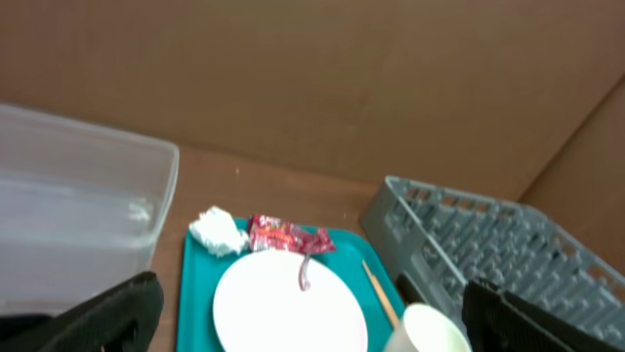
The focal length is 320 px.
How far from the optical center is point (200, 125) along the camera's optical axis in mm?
623

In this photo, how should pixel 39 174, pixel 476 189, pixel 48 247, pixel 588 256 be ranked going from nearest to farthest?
pixel 48 247 → pixel 39 174 → pixel 588 256 → pixel 476 189

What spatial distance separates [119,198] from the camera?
16.88 inches

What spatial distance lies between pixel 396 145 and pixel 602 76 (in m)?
0.566

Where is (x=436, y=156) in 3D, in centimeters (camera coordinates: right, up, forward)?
(31.6, 5.2, 82.0)

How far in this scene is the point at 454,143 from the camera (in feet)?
2.659

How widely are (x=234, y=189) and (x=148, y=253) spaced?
0.262m

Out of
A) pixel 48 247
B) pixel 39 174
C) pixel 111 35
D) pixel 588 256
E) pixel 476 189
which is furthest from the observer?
pixel 476 189

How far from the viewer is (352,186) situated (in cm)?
74.8

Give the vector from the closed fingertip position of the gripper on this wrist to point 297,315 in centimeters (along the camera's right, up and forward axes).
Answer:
(-1.9, -13.4, 29.0)

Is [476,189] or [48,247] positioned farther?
[476,189]

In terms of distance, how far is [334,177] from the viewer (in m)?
0.751

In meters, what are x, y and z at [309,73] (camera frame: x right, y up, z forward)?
(-0.010, 0.201, 0.619)

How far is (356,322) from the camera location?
0.398 meters

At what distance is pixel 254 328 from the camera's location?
35.0 cm

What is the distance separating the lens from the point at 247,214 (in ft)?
1.697

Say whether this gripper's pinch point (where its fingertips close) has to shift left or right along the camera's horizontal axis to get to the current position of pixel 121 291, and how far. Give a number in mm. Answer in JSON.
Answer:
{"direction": "left", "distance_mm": 46}

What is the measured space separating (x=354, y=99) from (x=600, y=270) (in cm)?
63.5

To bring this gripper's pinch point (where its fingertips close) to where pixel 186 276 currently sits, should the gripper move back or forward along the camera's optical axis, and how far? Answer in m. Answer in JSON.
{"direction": "forward", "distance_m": 0.271}

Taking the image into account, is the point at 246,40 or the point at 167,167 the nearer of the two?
the point at 167,167

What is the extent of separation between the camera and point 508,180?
3.093 feet

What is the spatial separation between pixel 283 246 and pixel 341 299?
4.35 inches

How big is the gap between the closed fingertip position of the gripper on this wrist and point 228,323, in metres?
0.286

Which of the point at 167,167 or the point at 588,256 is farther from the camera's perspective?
the point at 588,256

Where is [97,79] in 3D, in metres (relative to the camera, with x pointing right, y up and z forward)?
(-0.371, 0.167, 0.538)

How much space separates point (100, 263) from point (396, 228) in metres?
0.422

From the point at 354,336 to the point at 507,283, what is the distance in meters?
0.405
